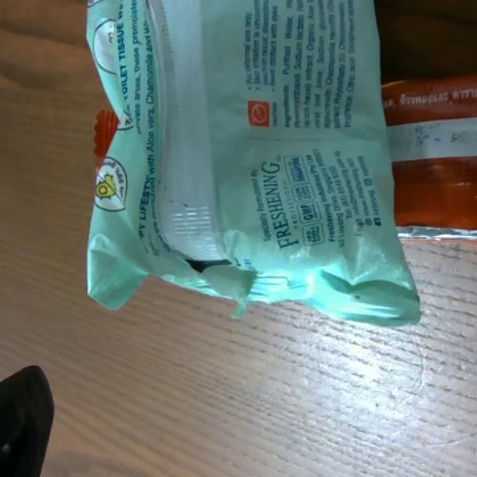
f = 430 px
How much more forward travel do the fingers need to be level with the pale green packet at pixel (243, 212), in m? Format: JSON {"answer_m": 0.008}
